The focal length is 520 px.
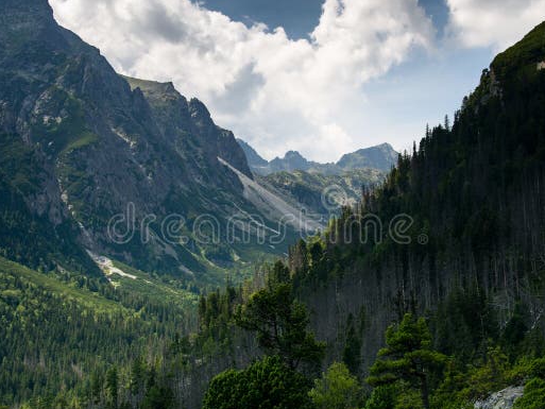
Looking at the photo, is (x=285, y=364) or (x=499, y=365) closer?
(x=285, y=364)

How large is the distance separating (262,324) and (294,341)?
10.7ft

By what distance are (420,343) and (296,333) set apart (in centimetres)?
1052

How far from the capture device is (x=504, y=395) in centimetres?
4230

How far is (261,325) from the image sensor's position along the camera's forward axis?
46.6 m

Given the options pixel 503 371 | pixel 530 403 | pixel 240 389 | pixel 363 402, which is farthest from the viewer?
pixel 363 402

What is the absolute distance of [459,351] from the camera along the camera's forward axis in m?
75.7

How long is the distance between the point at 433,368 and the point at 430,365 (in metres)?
8.77

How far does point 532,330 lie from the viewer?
235 ft

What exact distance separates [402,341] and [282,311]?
1052 centimetres

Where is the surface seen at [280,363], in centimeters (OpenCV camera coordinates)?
(70, 1313, 4252)

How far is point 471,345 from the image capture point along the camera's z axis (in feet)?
248

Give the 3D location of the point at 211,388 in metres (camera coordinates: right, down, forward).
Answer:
(-5.13, 15.62, 43.77)

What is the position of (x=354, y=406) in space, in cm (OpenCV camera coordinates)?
(1092, 2702, 6911)

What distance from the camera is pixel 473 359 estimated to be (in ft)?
230

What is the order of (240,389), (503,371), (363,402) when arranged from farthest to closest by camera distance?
(363,402), (503,371), (240,389)

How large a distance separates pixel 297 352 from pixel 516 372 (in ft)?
61.4

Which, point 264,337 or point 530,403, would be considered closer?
point 530,403

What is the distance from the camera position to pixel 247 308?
45817mm

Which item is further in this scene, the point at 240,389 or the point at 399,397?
the point at 399,397

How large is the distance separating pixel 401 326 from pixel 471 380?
11.5m

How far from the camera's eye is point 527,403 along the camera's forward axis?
30.5 metres

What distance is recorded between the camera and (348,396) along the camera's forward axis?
7162cm
